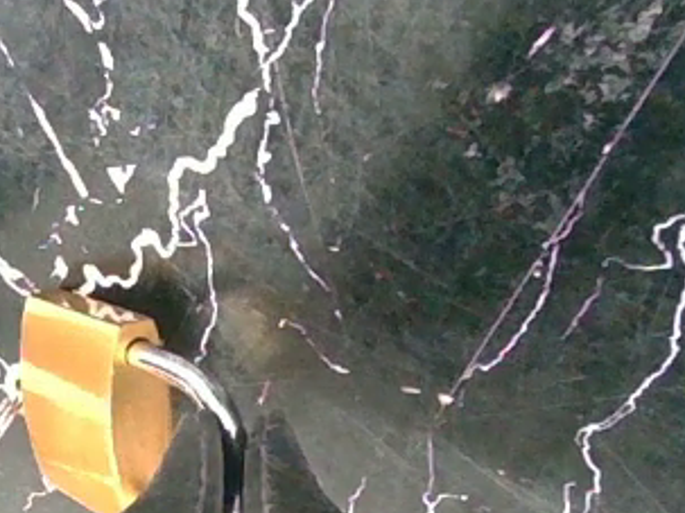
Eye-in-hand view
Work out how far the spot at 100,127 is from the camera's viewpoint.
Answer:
Depth: 151 mm.
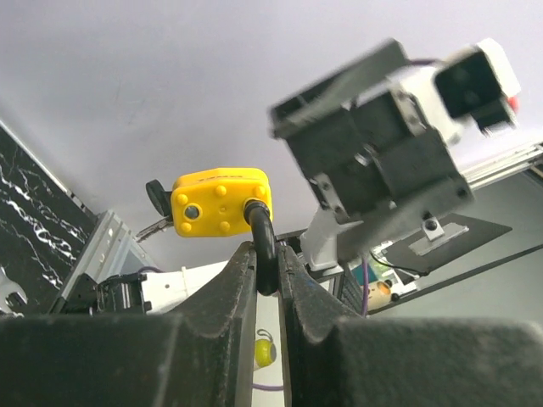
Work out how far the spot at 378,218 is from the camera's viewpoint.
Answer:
Depth: 230 mm.
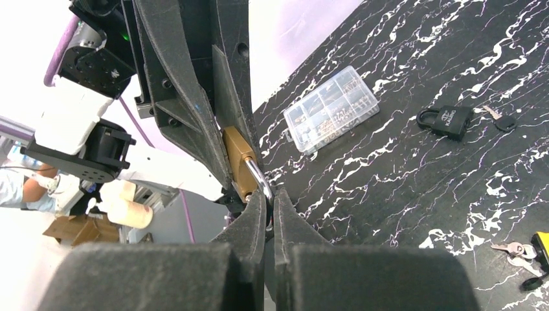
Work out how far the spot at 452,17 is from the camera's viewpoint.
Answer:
Depth: 603 mm.
